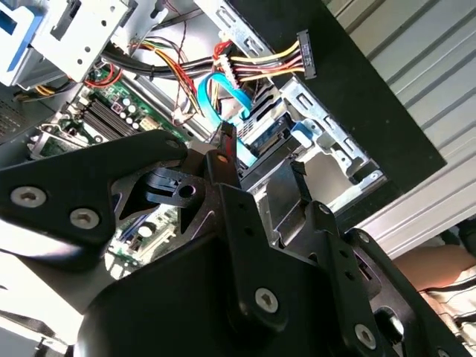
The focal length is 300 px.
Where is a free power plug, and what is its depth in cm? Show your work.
Pixel: (304, 51)
Edges: (302, 30), (311, 78)
Size in pixels = √((311 - 302)² + (78 - 30)²) = 49 px
True size ≈ 2.4 cm
Depth = focal length · true size / size in pixels = 300 · 2.4 / 49 = 14.7 cm
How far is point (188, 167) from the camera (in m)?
0.114
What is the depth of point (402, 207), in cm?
43.0
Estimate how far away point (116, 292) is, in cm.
5.7
